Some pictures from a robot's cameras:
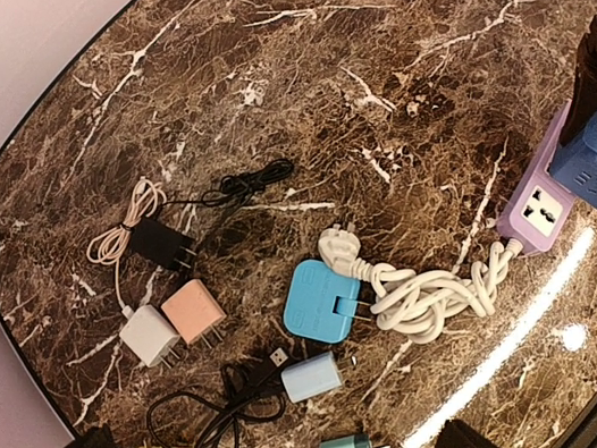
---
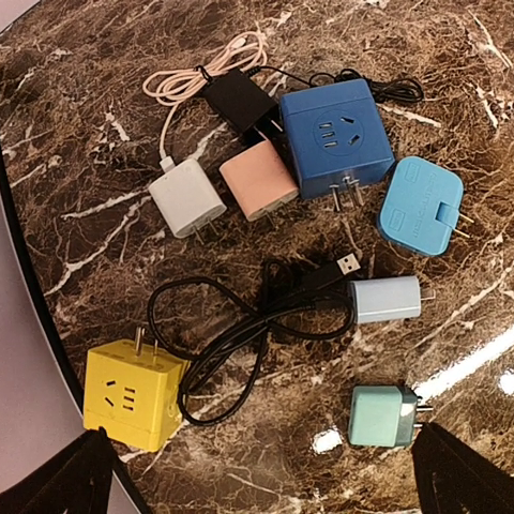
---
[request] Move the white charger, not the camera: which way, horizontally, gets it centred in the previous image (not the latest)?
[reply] right
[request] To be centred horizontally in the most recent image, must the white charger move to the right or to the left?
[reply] left
